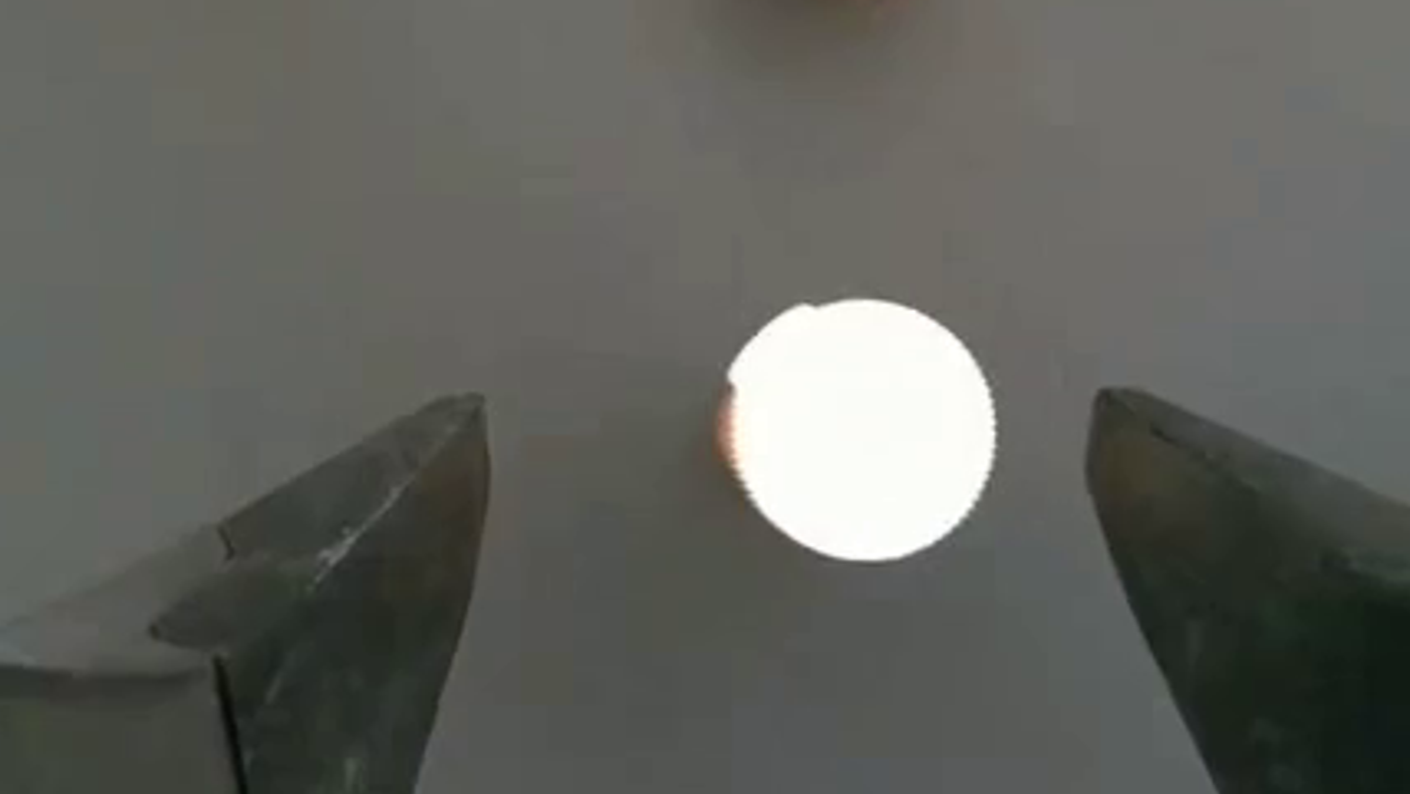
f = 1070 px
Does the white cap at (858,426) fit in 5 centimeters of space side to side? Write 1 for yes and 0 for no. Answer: 1
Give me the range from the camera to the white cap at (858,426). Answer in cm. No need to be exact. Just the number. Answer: 11
